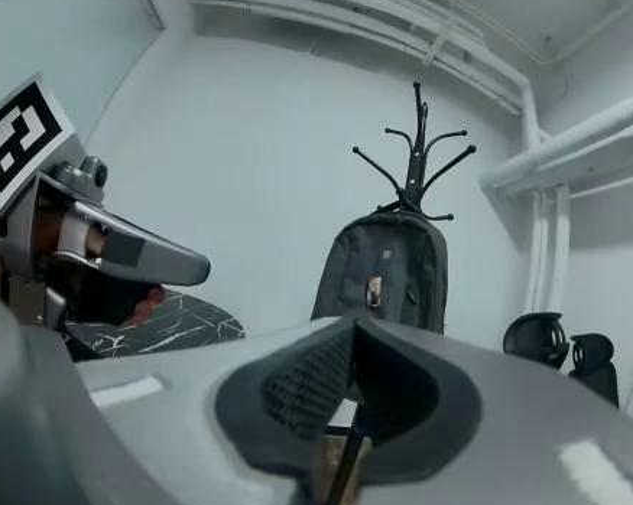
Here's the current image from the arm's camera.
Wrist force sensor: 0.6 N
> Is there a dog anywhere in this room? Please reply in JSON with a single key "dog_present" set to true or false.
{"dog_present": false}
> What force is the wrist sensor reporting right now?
0.6 N
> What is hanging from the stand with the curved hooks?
a dark backpack
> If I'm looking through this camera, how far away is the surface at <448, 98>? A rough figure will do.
That's 1.3 m.
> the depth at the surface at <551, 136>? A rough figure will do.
Depth: 0.8 m.
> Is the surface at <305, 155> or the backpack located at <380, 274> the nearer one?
The backpack located at <380, 274> sits closer.
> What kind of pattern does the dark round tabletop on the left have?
white marble-like veins
